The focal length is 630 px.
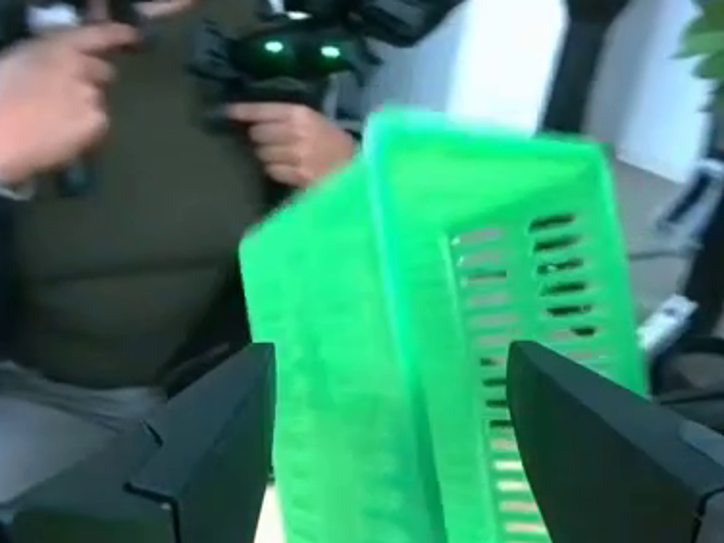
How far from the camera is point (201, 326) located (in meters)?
0.70

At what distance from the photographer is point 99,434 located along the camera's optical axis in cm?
67.9

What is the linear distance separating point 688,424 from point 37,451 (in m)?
0.70

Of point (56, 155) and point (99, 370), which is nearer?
point (56, 155)

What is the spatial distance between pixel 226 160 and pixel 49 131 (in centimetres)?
21.4

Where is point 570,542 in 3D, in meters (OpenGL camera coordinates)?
(0.029, -0.038, -0.089)

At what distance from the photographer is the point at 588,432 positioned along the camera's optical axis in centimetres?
8.3

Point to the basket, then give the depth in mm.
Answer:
(449, 351), 198 mm

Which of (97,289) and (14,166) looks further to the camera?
(97,289)

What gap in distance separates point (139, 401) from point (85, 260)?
0.600ft

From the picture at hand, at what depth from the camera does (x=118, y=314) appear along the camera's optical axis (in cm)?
65.8

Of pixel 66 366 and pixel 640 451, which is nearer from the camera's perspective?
pixel 640 451

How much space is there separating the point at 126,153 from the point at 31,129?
6.24 inches

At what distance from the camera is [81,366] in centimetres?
68.8

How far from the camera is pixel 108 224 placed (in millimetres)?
608

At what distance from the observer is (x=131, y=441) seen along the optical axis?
0.07 m

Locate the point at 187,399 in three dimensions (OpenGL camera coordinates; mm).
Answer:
(-23, -17, -81)

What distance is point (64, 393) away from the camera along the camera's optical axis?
27.52 inches
